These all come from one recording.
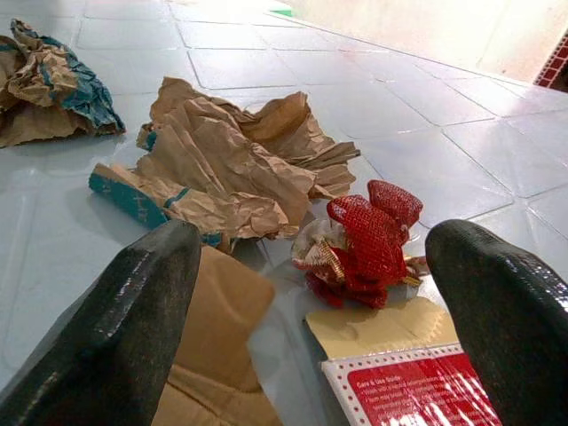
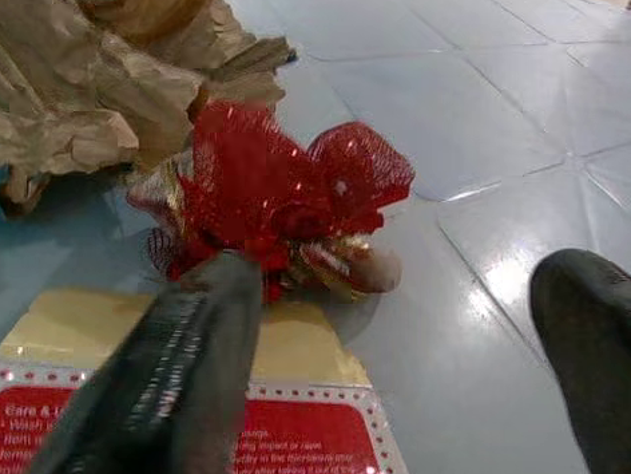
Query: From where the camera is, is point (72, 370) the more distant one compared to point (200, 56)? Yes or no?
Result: No
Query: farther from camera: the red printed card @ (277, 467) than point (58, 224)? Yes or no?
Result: No
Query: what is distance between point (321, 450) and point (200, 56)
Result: Roughly 0.158 metres
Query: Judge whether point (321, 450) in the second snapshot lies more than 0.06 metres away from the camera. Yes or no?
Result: Yes
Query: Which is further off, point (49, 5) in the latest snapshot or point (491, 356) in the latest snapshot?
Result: Point (49, 5) in the latest snapshot
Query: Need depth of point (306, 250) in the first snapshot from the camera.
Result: Roughly 0.173 metres
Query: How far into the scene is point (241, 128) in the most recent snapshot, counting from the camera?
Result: Roughly 0.145 metres
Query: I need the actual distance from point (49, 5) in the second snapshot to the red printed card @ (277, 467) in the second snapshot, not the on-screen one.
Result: Roughly 0.172 metres
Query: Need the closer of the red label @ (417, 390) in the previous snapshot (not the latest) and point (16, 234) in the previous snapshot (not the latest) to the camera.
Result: The red label @ (417, 390) in the previous snapshot (not the latest)
